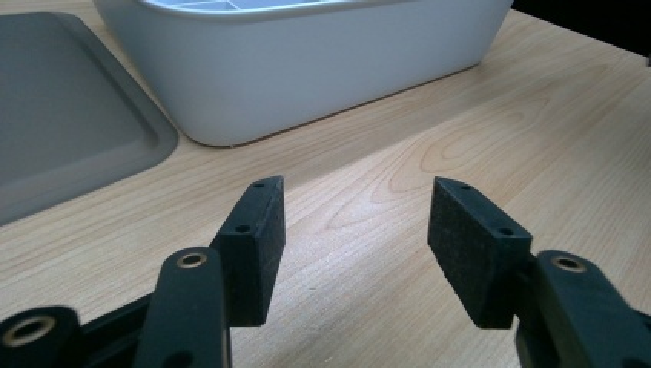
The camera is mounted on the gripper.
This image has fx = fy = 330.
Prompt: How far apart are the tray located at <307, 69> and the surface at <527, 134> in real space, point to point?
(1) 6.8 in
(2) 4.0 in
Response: (1)

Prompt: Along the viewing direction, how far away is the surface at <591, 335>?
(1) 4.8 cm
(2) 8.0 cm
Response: (1)

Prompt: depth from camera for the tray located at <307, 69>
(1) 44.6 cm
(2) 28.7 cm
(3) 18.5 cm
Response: (3)

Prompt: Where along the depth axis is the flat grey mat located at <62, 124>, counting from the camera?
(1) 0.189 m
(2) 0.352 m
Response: (1)

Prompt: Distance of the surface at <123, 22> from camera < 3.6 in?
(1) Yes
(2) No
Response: (2)

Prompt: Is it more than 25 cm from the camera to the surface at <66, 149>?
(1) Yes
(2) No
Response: (2)

